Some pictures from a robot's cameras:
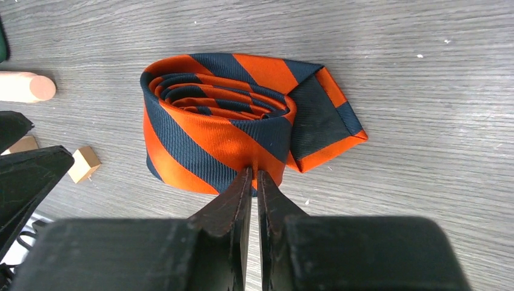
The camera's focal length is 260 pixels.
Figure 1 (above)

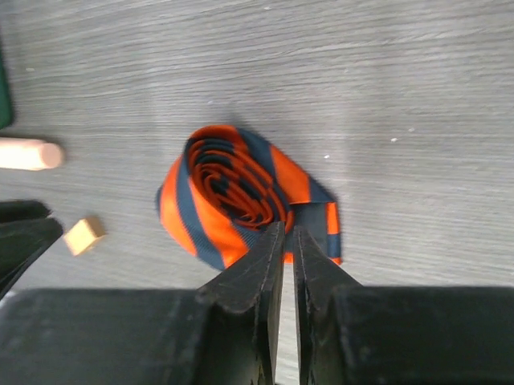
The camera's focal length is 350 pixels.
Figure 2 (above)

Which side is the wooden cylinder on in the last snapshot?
left
